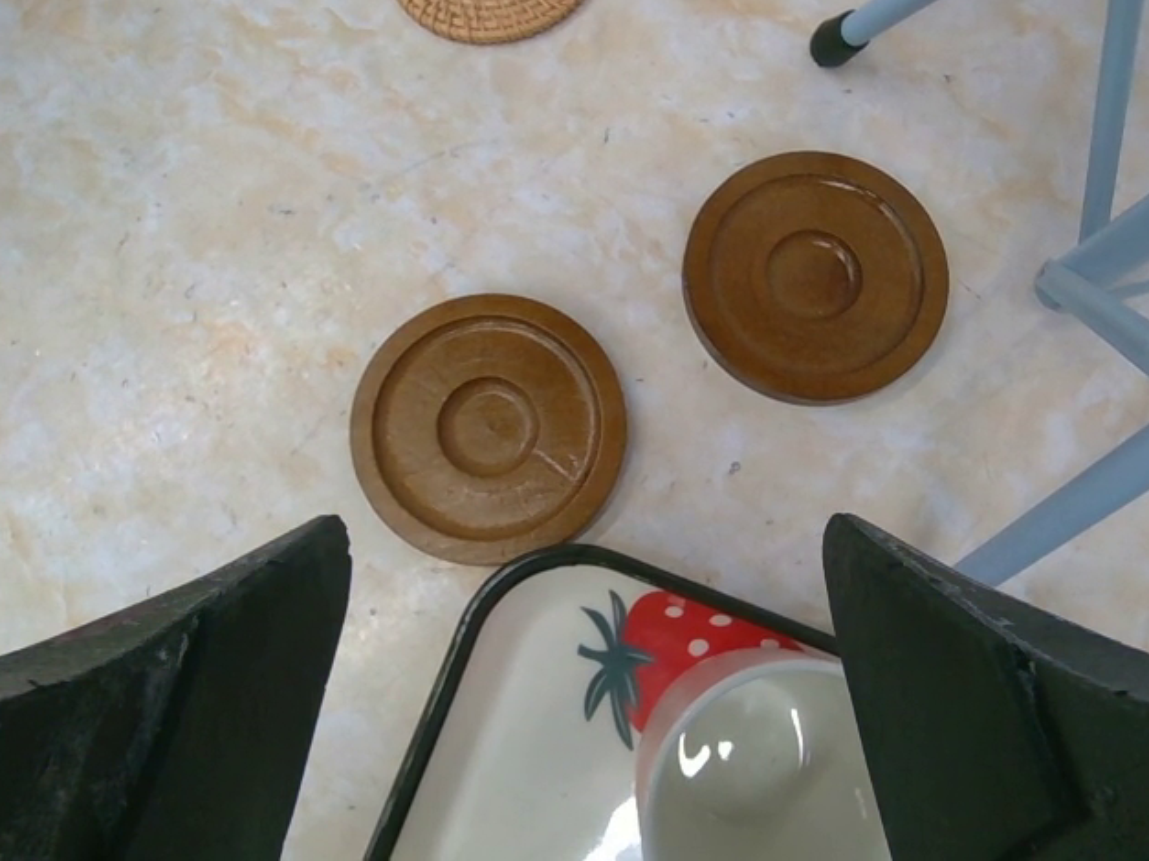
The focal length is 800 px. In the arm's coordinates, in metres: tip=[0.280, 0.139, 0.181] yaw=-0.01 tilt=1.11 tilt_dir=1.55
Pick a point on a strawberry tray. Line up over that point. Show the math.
Strawberry tray: at (587, 627)
Where the gripper would land: (584, 581)
Offset right in the image ~ 0.001 m
Offset up in the image ~ -0.017 m
Image right, in the arm's axes = (cos(yaw), sin(yaw)) = (cos(-0.01), sin(-0.01)) = (1.000, -0.010)
Image up, in the arm's axes = (-sin(yaw), cos(yaw)) = (0.010, 1.000)
Move = offset right * image right + offset up * image up = 0.001 * (1.000, -0.010) + (-0.017) * (0.010, 1.000) = (0.001, -0.017) m
New position = tip + move = (0.280, 0.139) + (0.001, -0.017) = (0.281, 0.122) m
Distance to move = sqrt(0.001**2 + (-0.017)**2) = 0.017 m
Lined up before moving (within 0.02 m)? 0.017 < 0.02, so yes
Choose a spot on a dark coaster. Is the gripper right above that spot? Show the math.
Dark coaster: at (814, 264)
Where the gripper would land: (584, 581)
Offset right in the image ~ 0.095 m
Offset up in the image ~ 0.131 m
Image right, in the arm's axes = (cos(yaw), sin(yaw)) = (cos(-0.01), sin(-0.01)) = (1.000, -0.010)
Image up, in the arm's axes = (-sin(yaw), cos(yaw)) = (0.010, 1.000)
Move = offset right * image right + offset up * image up = 0.095 * (1.000, -0.010) + 0.131 * (0.010, 1.000) = (0.096, 0.130) m
New position = tip + move = (0.280, 0.139) + (0.096, 0.130) = (0.376, 0.269) m
Distance to move = sqrt(0.096**2 + 0.130**2) = 0.162 m
Lined up (within 0.02 m)? 0.162 >= 0.02, so no
